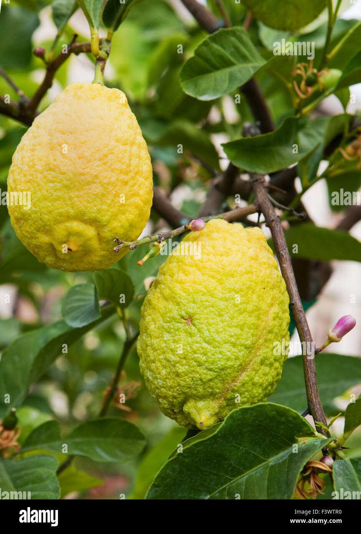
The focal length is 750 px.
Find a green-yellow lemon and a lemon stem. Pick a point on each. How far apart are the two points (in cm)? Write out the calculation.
Green-yellow lemon: pixel (214, 325), depth ≈ 35.6 cm
Lemon stem: pixel (101, 61), depth ≈ 37.1 cm
Gap across the image ≈ 14.1 cm
Depth gap = 37.1 - 35.6 = 1.5 cm
Total distance = sqrt(gap across the image^2 + depth gap^2) = sqrt(14.1^2 + 1.5^2) = 14.2 cm
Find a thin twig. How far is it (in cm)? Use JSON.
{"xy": [293, 298], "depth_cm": 37.1}
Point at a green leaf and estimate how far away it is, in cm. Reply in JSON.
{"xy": [242, 458], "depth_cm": 34.7}
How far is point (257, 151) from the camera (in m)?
0.439
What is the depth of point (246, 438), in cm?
34.5
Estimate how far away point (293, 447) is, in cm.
34.6
